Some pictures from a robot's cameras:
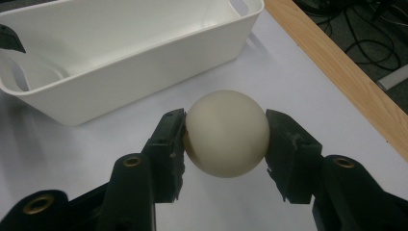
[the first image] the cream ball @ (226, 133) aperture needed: 35 millimetres
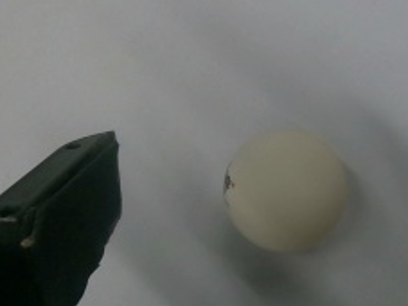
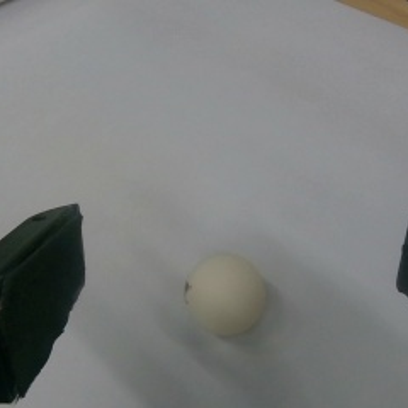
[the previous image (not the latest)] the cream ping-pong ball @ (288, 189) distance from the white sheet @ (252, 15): 94 millimetres
